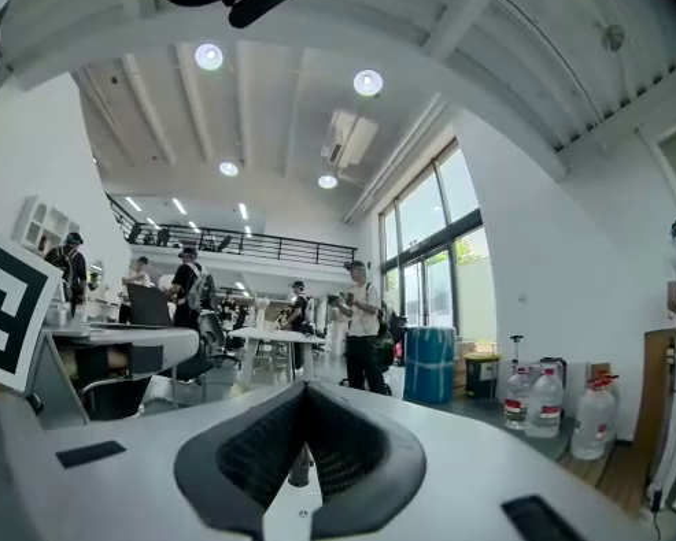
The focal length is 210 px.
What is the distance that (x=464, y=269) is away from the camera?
126.60 inches

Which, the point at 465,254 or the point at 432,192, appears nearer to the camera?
the point at 465,254

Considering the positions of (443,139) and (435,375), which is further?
(443,139)

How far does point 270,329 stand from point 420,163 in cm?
447.9

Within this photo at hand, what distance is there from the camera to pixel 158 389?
1.28 metres

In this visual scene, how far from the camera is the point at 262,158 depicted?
5800 millimetres

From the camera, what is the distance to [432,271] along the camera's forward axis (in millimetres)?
3903

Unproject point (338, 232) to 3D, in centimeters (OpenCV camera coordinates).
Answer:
(1.1, -124.7, 669.8)

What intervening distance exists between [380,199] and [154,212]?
24.329 feet

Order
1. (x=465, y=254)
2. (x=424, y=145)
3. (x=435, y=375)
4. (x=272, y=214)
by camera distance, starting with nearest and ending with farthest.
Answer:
(x=435, y=375), (x=465, y=254), (x=424, y=145), (x=272, y=214)

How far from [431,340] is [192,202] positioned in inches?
285.32

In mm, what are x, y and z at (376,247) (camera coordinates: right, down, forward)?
(1071, -650, 5775)

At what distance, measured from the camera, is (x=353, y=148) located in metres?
4.64

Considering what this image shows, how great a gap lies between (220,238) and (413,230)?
226.35 inches

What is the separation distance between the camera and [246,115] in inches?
168.84

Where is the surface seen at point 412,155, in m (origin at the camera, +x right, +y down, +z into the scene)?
(1.642, -2.493, 4.174)

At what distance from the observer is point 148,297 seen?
1.15 meters

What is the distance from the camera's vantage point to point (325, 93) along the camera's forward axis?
3834 millimetres

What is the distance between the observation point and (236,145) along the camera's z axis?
17.688ft

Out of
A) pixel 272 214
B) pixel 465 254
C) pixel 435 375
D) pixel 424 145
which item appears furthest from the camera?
pixel 272 214

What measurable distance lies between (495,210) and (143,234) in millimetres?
8955

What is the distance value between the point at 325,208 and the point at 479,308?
5276mm

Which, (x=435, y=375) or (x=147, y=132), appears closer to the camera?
(x=435, y=375)
